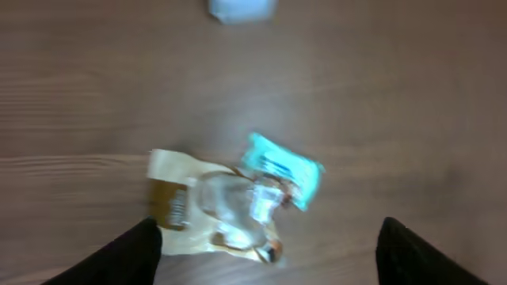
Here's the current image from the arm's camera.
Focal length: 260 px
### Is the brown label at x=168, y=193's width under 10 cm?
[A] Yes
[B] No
[A] Yes

